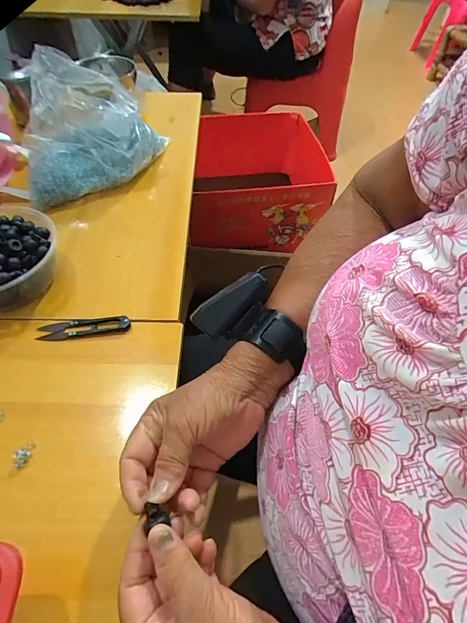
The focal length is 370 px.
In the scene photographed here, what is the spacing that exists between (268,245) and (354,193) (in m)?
0.650

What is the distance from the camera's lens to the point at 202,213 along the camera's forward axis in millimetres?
855

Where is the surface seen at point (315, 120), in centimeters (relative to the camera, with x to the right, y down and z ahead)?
(36.5, -85.1, 163.4)

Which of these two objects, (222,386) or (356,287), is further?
(222,386)

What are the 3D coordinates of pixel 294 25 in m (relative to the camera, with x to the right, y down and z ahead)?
(0.193, -0.909, 1.165)

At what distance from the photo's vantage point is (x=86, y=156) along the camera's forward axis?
1.752 feet

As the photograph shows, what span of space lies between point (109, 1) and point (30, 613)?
1.367 m

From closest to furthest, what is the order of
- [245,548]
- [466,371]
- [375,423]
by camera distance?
1. [466,371]
2. [375,423]
3. [245,548]

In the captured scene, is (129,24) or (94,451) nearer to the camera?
(94,451)

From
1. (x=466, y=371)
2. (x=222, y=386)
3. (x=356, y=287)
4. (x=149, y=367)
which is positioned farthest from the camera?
(x=149, y=367)

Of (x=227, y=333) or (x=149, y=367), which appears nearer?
(x=227, y=333)

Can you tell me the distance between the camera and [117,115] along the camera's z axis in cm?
51.6

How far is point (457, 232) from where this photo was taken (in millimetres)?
180

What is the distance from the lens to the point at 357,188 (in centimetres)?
31.6

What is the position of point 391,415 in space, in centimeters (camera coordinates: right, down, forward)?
(7.8, 5.2, 18.1)

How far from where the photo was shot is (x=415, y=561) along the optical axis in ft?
0.499

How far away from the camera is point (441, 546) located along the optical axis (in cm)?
15.2

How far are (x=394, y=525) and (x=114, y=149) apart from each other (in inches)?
22.43

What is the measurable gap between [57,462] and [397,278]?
12.78 inches

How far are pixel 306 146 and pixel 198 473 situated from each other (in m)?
1.128

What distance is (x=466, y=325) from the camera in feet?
0.496

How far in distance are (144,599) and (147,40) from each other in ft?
6.471

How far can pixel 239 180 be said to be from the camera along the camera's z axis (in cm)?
113.6
